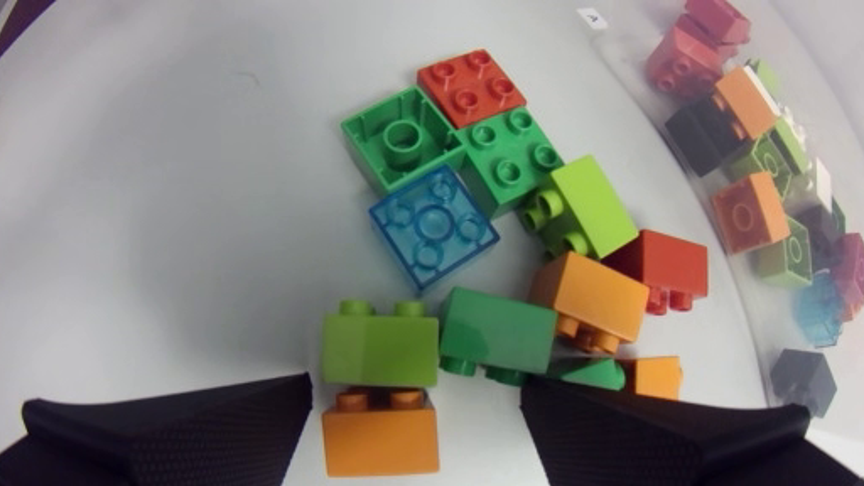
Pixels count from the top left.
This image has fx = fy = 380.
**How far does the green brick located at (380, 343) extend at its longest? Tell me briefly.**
It comes to about 3.1cm.

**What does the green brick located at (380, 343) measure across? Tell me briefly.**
1.9cm wide.

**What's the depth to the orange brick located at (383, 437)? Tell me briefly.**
Roughly 9.7cm from the viewpoint.

